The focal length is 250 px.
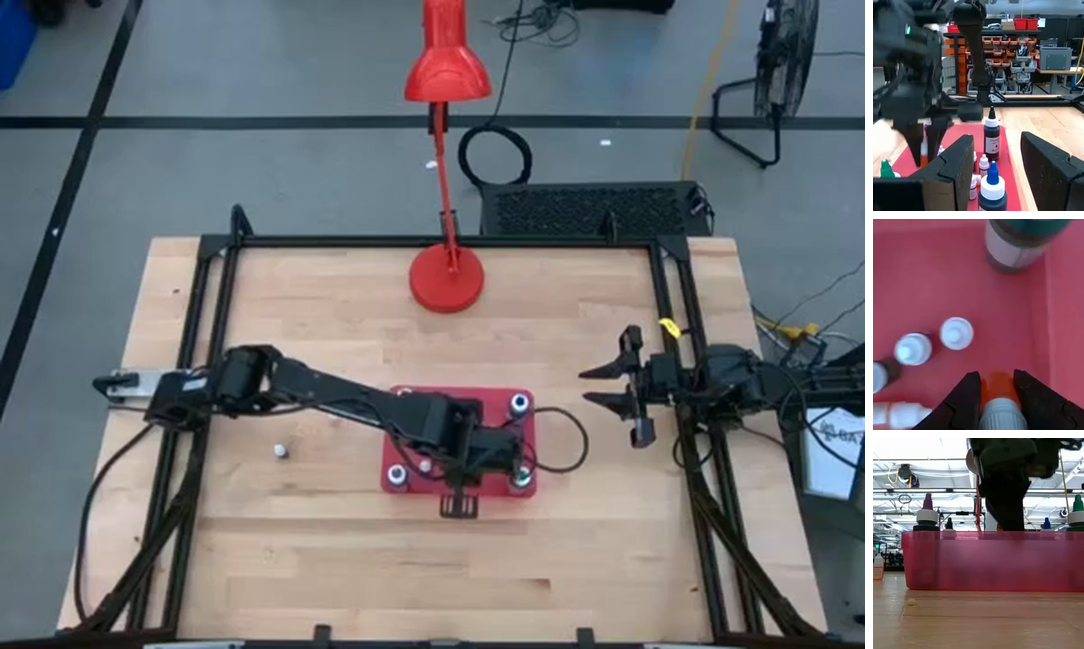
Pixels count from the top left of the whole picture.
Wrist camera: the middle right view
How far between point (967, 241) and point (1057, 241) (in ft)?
0.205

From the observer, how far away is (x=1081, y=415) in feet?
0.214

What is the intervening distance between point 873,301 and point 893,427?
0.088 m

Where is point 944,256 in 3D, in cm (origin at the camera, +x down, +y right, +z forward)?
(-4.8, -2.4, 17.6)

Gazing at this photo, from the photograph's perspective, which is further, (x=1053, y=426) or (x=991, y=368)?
(x=991, y=368)

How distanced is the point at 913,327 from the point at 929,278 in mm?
36

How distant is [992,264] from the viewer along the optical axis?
168 mm

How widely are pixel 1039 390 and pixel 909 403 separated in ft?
0.382

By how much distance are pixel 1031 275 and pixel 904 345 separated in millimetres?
98

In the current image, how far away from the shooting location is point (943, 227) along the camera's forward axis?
0.175 metres

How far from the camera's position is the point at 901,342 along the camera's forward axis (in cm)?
14.2

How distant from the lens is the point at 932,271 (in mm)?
176

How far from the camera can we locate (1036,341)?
0.175 metres

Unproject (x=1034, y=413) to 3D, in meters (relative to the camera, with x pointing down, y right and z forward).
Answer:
(0.026, 0.016, 0.072)

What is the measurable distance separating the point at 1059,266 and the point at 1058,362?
0.067m

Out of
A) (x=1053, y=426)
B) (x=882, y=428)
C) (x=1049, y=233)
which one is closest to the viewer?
(x=1053, y=426)

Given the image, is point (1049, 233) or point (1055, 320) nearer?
point (1049, 233)

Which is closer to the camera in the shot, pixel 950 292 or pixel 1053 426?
pixel 1053 426

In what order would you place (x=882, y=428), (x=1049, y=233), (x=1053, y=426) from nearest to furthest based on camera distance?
(x=1053, y=426), (x=1049, y=233), (x=882, y=428)

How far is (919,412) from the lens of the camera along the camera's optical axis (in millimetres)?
162

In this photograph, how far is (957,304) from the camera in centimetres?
17.6

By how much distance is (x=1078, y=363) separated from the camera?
175 millimetres

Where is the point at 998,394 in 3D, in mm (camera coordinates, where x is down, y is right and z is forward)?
(24, 7, 84)
